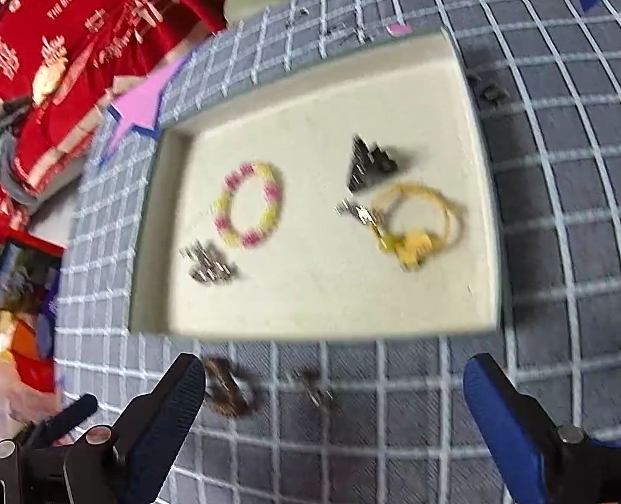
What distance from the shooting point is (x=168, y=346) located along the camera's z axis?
0.31 metres

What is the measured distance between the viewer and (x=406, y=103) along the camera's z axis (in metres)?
0.25

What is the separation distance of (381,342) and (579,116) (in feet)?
0.67

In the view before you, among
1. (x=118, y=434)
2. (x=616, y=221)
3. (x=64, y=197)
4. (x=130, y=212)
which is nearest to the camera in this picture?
(x=118, y=434)

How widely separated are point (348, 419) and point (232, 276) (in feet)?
0.46

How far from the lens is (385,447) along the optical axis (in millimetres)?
199

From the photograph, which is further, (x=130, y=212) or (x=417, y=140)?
(x=130, y=212)

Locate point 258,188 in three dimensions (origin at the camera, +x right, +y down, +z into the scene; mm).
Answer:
(-42, -51, 296)

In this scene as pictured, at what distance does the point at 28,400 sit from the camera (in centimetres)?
44.0

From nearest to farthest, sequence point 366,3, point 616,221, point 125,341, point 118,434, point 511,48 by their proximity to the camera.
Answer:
point 118,434
point 616,221
point 511,48
point 366,3
point 125,341

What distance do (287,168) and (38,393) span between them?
574 mm

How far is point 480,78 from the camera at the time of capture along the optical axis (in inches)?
9.06

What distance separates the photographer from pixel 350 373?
22.4 centimetres

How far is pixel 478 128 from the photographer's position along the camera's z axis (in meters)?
0.19

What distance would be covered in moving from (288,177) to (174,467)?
0.27 metres

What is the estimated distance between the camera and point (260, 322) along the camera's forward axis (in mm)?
264

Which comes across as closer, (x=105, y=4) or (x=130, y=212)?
(x=130, y=212)

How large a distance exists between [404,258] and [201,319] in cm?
17.4

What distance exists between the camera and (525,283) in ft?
0.61

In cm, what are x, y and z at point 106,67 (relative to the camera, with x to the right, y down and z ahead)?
(-62.4, -55.8, 89.8)

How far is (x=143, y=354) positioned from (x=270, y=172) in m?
0.21

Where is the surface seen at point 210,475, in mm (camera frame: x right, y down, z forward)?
(-84, 181, 255)

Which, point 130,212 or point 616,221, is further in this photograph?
point 130,212
